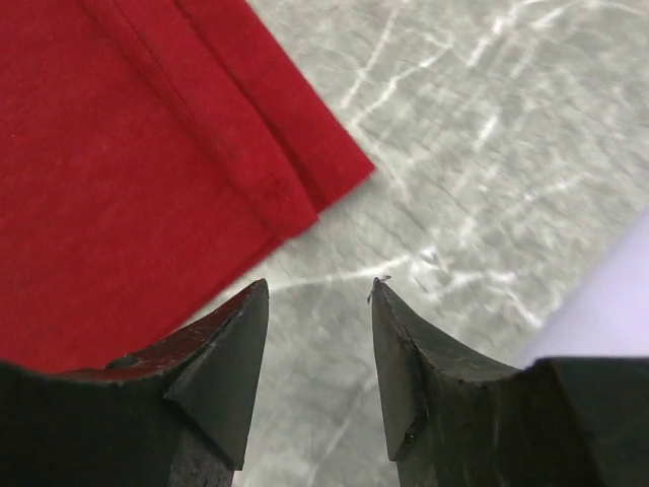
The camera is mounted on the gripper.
- fingertip-to-red cloth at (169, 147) distance: 8.8 cm
